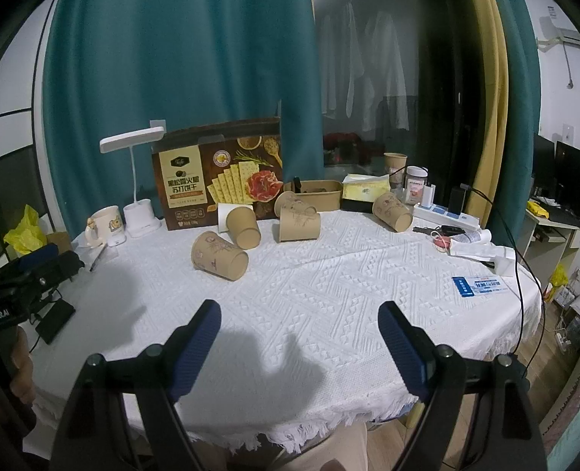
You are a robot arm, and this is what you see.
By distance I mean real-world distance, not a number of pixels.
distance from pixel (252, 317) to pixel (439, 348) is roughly 0.280 m
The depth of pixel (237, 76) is 0.536 m.
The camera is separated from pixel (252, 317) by 0.315 m.
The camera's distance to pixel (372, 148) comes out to 1.188 m.
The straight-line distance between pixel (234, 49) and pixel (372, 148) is 0.941 m.
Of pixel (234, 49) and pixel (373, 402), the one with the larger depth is pixel (234, 49).
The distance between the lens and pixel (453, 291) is 0.311 m.
